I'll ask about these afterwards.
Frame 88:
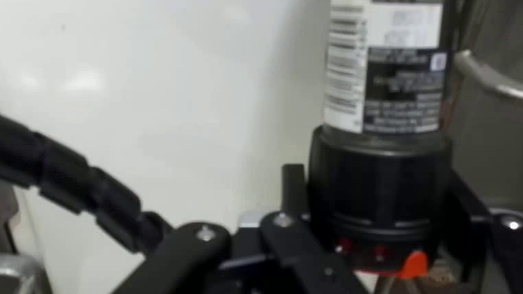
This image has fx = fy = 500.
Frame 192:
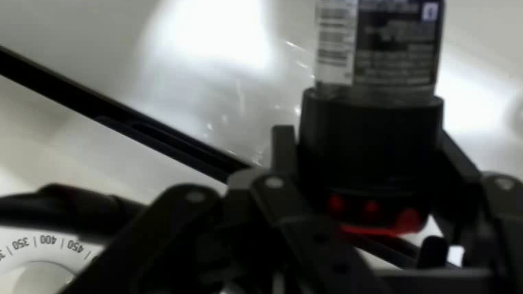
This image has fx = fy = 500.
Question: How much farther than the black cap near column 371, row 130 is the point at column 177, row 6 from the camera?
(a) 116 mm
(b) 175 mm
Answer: (a) 116 mm

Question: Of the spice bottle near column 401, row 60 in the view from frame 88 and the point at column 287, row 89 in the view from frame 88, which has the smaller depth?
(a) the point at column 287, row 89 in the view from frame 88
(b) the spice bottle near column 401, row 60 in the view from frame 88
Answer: (b) the spice bottle near column 401, row 60 in the view from frame 88

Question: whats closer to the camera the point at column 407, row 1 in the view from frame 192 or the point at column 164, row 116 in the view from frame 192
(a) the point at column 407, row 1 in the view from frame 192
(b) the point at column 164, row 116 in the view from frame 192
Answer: (a) the point at column 407, row 1 in the view from frame 192

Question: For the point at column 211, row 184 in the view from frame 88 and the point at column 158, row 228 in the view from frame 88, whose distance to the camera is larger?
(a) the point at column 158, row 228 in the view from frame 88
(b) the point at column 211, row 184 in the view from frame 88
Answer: (b) the point at column 211, row 184 in the view from frame 88

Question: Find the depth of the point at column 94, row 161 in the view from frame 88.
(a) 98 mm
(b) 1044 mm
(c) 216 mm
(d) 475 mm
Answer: (c) 216 mm

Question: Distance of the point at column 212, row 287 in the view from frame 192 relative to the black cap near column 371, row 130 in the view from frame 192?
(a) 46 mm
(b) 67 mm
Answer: (b) 67 mm

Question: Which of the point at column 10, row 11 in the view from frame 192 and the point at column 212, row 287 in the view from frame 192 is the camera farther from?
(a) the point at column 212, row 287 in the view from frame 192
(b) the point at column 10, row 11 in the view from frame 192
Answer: (b) the point at column 10, row 11 in the view from frame 192

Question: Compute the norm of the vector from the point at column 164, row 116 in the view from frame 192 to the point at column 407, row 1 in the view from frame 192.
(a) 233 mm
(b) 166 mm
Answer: (b) 166 mm

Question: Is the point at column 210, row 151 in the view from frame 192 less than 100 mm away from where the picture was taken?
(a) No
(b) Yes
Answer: (a) No

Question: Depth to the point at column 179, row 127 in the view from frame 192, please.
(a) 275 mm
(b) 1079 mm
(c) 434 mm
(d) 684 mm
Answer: (a) 275 mm

